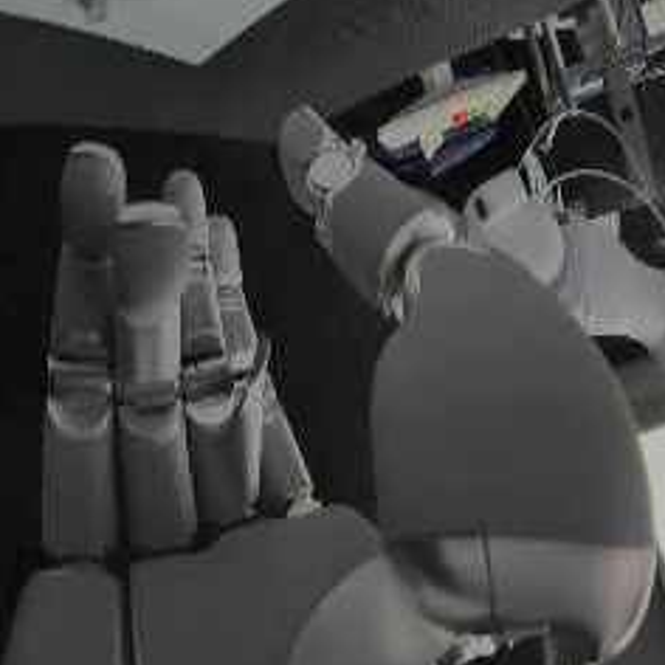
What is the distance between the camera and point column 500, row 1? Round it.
40 centimeters.
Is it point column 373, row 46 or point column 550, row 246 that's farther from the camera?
Point column 373, row 46.
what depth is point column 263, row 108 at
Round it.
51 centimeters.
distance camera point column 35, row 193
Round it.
27 centimeters.
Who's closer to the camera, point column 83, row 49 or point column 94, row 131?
Point column 83, row 49.
